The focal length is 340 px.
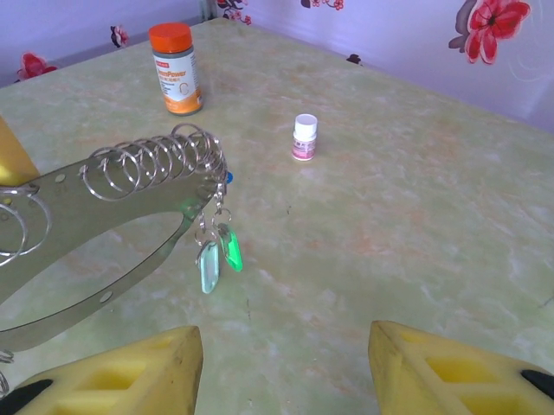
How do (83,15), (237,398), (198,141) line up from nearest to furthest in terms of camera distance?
1. (198,141)
2. (237,398)
3. (83,15)

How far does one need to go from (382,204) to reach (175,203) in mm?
250

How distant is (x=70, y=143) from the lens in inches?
16.92

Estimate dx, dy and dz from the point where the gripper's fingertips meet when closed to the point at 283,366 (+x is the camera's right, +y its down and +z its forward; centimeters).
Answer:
(0.1, 8.3, 16.0)

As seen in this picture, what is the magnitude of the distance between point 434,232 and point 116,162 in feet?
1.01

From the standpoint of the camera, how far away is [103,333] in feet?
0.87

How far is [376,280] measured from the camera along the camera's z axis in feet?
1.00

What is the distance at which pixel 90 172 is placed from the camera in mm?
139

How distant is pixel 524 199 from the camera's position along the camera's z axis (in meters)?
0.38

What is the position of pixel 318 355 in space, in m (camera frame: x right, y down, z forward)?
(0.030, 0.114, 0.259)

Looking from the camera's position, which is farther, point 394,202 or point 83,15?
point 83,15

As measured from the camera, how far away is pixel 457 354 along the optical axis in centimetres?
7.1

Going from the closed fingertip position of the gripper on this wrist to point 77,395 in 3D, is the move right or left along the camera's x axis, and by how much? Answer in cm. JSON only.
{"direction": "left", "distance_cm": 3.8}

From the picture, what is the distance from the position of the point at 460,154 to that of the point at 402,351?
0.44 meters

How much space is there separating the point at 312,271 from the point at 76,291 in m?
0.21

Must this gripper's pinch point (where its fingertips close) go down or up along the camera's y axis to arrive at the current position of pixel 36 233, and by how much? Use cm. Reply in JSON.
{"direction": "up", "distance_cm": 2.7}

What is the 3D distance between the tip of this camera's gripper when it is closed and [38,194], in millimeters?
104

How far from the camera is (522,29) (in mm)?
461

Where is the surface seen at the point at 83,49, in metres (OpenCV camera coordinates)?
(-0.392, -0.317, 0.667)

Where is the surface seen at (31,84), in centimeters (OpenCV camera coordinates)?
(-39.6, -19.8, 53.3)

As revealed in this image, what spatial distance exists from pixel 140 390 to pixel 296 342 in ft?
0.72

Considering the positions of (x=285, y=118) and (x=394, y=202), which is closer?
(x=394, y=202)

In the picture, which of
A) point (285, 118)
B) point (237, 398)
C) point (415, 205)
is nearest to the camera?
point (237, 398)

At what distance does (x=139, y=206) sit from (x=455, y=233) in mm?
310

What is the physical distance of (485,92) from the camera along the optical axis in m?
0.53

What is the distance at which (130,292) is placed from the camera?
0.29 metres

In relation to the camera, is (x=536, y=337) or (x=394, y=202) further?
(x=394, y=202)
